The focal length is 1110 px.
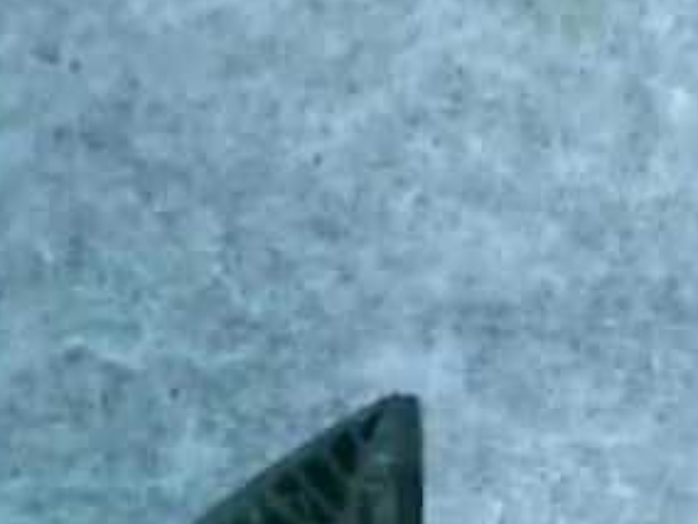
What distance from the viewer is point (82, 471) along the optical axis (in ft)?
0.46

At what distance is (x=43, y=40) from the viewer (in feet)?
0.47

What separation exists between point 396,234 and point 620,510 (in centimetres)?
4.4

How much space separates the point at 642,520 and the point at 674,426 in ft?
0.04

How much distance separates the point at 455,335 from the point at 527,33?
0.131 feet

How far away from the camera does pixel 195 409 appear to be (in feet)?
0.46

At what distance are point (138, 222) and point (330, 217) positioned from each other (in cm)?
2.3

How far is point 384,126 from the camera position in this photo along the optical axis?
140 millimetres

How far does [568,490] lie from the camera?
13.6cm

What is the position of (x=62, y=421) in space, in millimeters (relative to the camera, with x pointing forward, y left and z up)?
(140, 34, -19)

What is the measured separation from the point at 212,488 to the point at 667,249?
2.50 inches

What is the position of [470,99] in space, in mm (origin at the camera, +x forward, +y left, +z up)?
(140, -15, 21)

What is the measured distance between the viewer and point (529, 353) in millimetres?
137

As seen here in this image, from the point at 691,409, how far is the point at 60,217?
0.08 meters

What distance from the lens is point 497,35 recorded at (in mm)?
140

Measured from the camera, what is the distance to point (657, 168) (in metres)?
0.14

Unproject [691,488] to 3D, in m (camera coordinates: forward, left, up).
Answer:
(0.135, -0.043, -0.028)

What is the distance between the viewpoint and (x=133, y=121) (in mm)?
142
